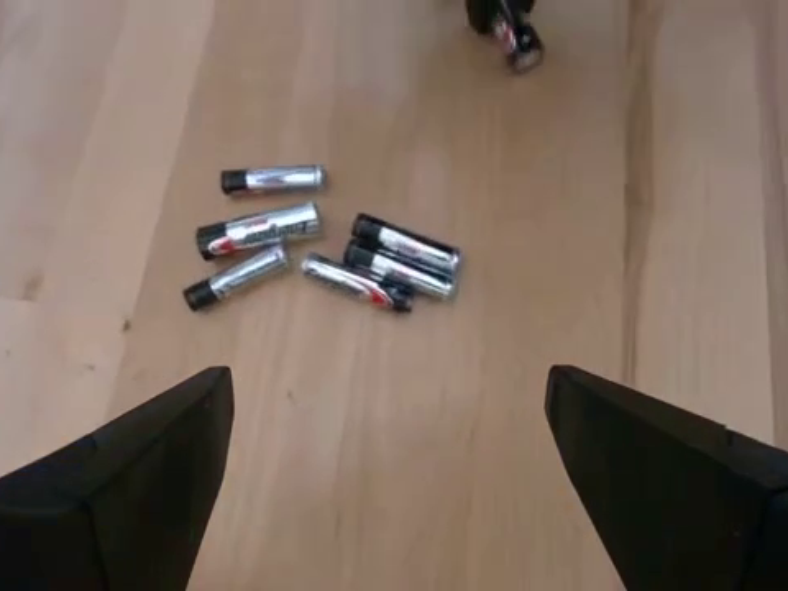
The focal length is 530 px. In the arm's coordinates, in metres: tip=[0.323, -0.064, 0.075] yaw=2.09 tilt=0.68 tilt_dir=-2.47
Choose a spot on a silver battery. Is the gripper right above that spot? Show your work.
Silver battery: at (278, 179)
Spot straight below the gripper: (409, 429)
Error right in the image ~ -0.050 m
Error up in the image ~ 0.099 m
Image right, in the arm's axes = (cos(yaw), sin(yaw)) = (cos(2.09), sin(2.09)) = (-0.496, 0.868)
Image up, in the arm's axes = (-sin(yaw), cos(yaw)) = (-0.868, -0.496)
Move = error right * image right + error up * image up = -0.050 * (-0.496, 0.868) + 0.099 * (-0.868, -0.496) = (-0.061, -0.093) m
New position = tip + move = (0.323, -0.064) + (-0.061, -0.093) = (0.262, -0.157) m
Length of the move = sqrt((-0.061)**2 + (-0.093)**2) = 0.111 m
Lined up (within 0.02 m)? 0.111 >= 0.02, so no
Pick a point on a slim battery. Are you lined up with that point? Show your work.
Slim battery: at (388, 296)
Spot straight below the gripper: (409, 429)
Error right in the image ~ -0.006 m
Error up in the image ~ 0.047 m
Image right, in the arm's axes = (cos(yaw), sin(yaw)) = (cos(2.09), sin(2.09)) = (-0.496, 0.868)
Image up, in the arm's axes = (-sin(yaw), cos(yaw)) = (-0.868, -0.496)
Move = error right * image right + error up * image up = -0.006 * (-0.496, 0.868) + 0.047 * (-0.868, -0.496) = (-0.038, -0.029) m
New position = tip + move = (0.323, -0.064) + (-0.038, -0.029) = (0.285, -0.093) m
Length of the move = sqrt((-0.038)**2 + (-0.029)**2) = 0.048 m
Lined up (within 0.02 m)? 0.048 >= 0.02, so no
